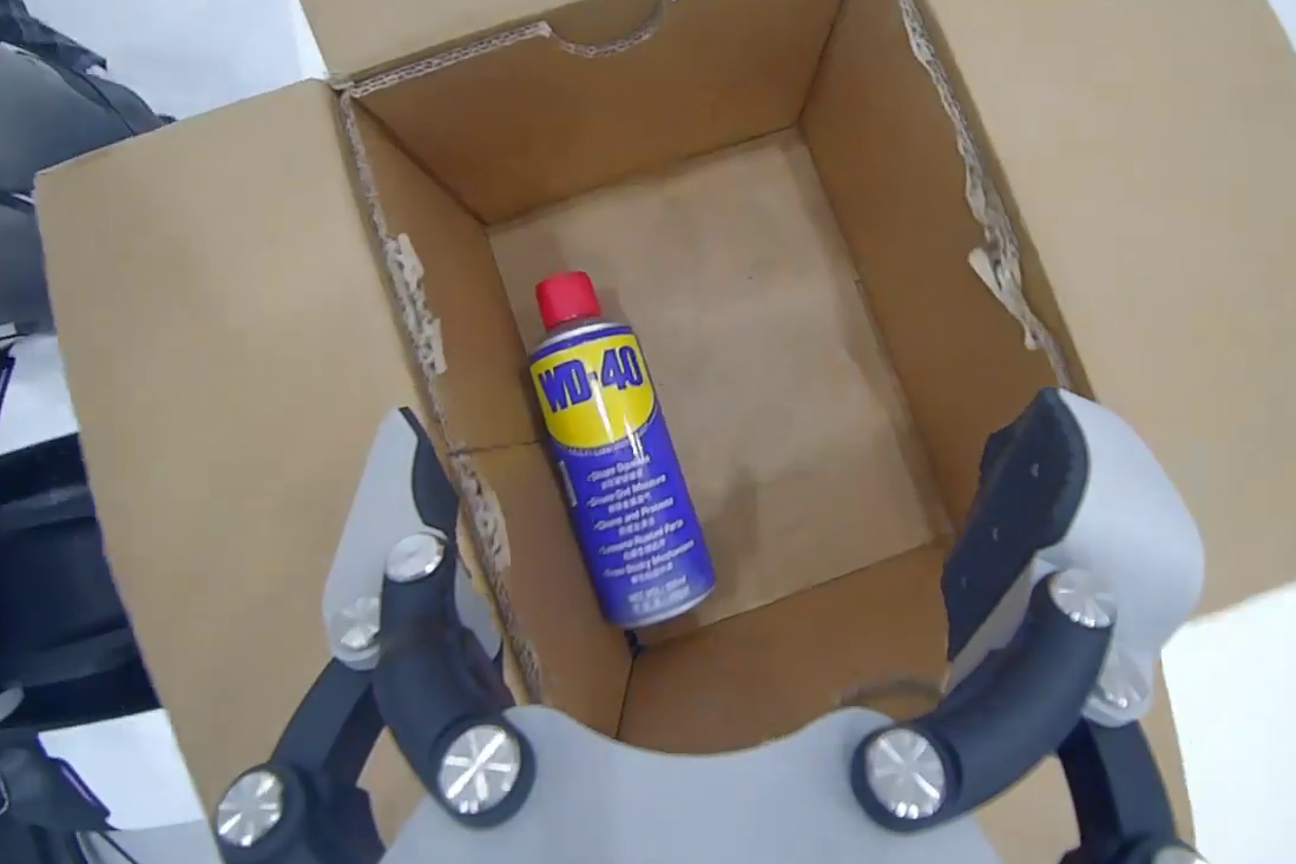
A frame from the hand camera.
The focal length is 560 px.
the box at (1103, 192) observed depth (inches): 8
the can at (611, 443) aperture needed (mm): 61
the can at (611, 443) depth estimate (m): 0.29
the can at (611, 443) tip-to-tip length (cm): 19
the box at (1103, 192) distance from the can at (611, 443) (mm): 245
